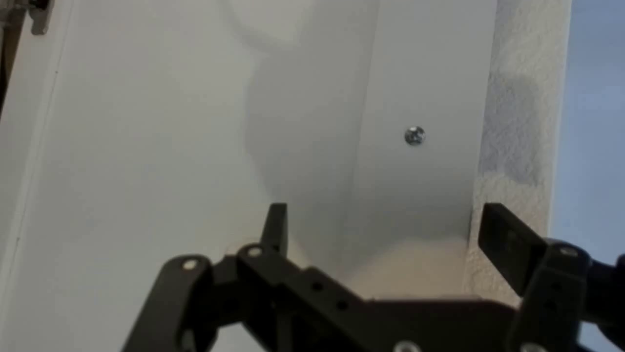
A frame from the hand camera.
what depth is the point at (384, 138) at
Give it in centimetres. No need to be exact. Format: JSON
Answer:
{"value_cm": 18}
How far from the camera would you say the textured wall at (517, 122) is, in centimetres? No need to be exact. Format: JSON
Answer:
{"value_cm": 20}
distance camera the point at (427, 34)
Give it in centimetres. No need to be exact. Format: JSON
Answer:
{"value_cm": 18}
Seen from the camera, which is farther off, the point at (20, 217) or the point at (108, 330)? Format: JSON
Answer:
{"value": "point at (20, 217)"}
